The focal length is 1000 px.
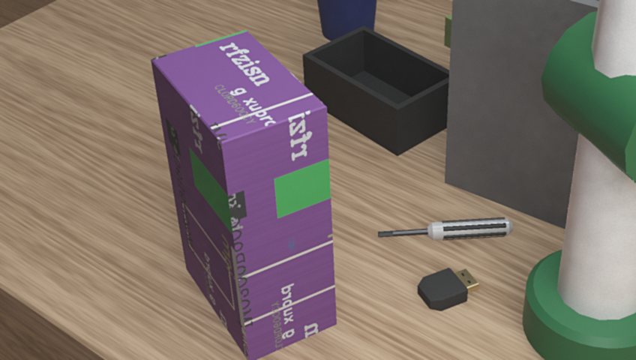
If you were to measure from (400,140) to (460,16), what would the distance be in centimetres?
13.6

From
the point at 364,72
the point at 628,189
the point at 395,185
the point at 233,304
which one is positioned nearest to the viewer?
the point at 628,189

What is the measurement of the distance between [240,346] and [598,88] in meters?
0.264

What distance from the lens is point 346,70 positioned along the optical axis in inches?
32.88

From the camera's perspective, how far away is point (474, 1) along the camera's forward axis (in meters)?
0.629

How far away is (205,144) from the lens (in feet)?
1.729

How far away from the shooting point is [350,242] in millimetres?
683

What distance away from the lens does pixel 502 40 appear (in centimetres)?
63.2

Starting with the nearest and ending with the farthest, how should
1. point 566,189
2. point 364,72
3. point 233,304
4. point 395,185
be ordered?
point 233,304, point 566,189, point 395,185, point 364,72

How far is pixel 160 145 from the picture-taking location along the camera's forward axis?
2.566 feet

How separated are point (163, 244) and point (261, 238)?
16.0 centimetres

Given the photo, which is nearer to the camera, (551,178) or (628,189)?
(628,189)

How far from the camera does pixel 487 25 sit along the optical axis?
63.3 centimetres

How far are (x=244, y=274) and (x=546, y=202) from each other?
0.235m

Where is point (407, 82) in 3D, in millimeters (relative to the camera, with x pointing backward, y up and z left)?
(-811, 79, -73)

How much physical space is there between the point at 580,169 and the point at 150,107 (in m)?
0.412

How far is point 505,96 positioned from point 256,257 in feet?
0.689

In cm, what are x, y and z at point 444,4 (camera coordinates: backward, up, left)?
(-94.2, 16.5, -11.9)

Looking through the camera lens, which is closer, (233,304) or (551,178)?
(233,304)

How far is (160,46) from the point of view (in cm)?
90.3

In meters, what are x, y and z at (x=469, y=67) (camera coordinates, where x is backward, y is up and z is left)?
(-0.659, 0.074, -0.100)

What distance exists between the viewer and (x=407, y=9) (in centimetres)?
93.8

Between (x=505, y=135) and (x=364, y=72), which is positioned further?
(x=364, y=72)
